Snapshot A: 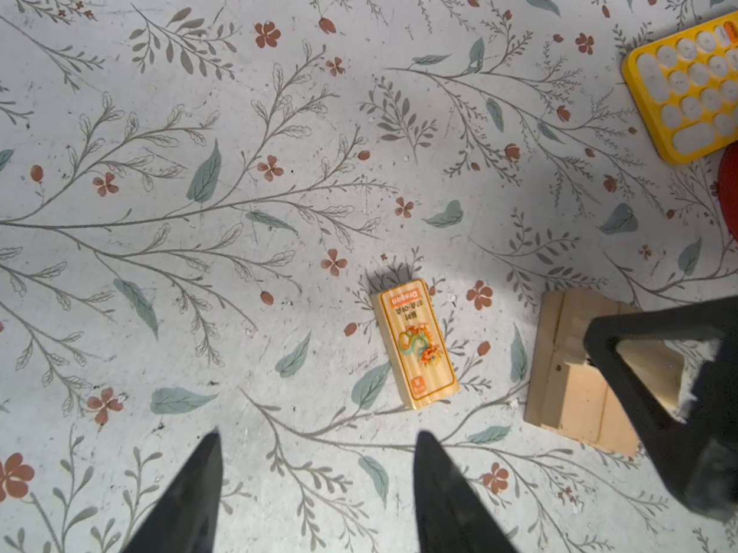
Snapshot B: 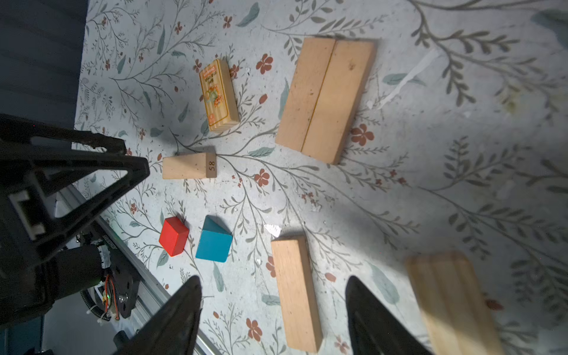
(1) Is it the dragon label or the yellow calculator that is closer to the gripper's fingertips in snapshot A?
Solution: the dragon label
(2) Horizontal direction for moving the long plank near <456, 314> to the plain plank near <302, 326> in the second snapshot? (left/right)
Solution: left
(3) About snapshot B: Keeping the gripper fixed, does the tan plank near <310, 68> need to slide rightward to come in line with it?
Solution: no
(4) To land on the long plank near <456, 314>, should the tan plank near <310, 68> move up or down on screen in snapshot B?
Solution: down
